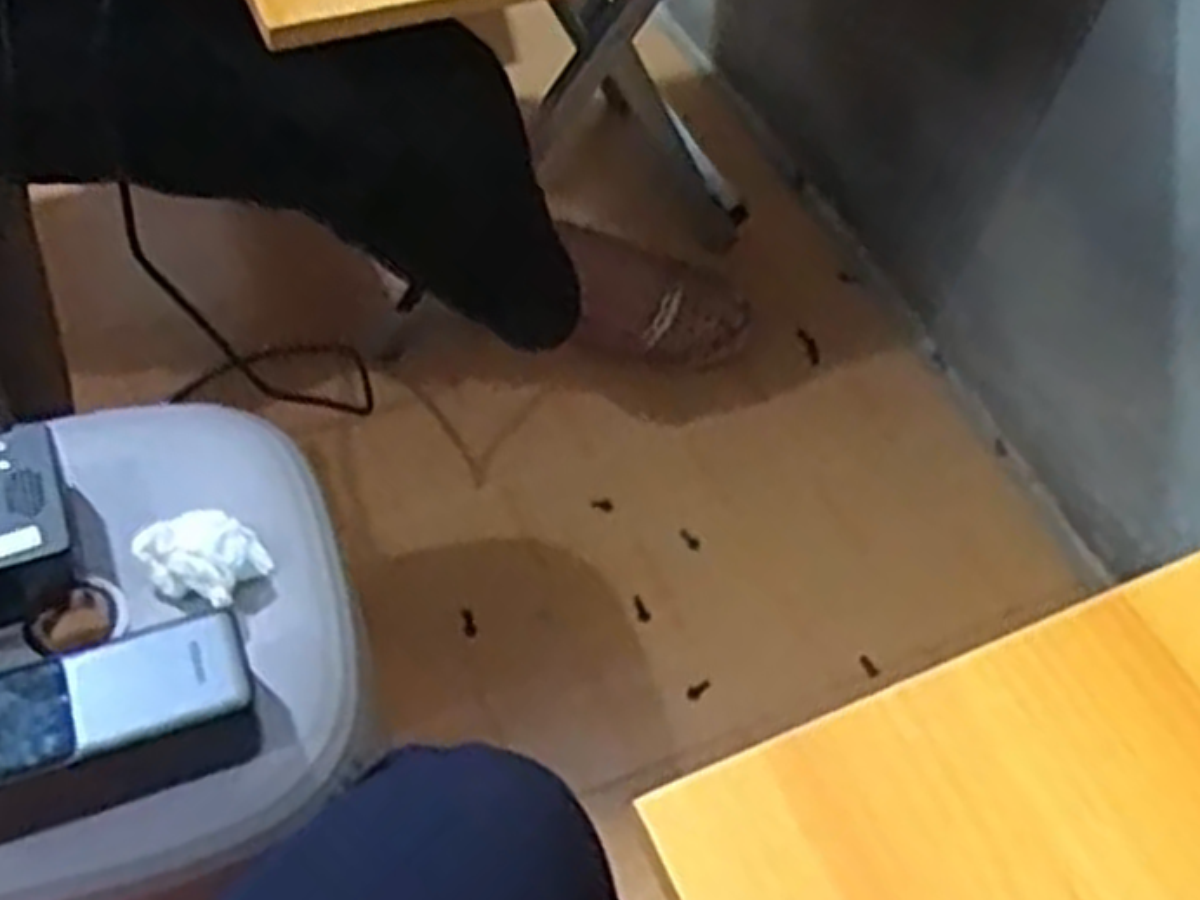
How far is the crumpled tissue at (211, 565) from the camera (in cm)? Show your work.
Edge pixels: (135, 559), (272, 559)
Actual span ≈ 6.9 cm
Span in pixels = 272 − 135 = 137 px
Focal length ≈ 1320 px
Depth = focal length × actual span / span in pixels = 1320 × 6.9 / 137 = 66.5 cm
